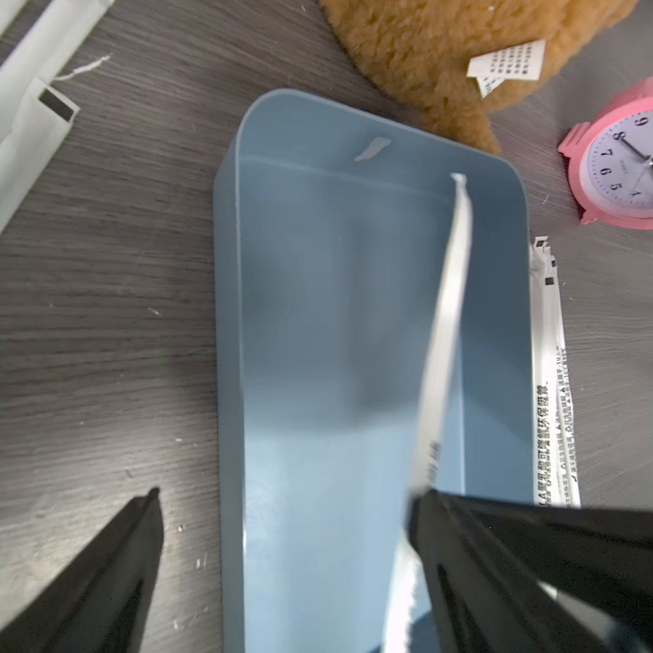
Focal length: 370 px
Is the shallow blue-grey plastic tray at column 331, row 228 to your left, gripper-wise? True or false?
false

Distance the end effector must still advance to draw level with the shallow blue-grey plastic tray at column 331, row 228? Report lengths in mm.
119 mm

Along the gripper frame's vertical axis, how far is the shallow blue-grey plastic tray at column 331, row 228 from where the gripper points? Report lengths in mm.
up: 38 mm

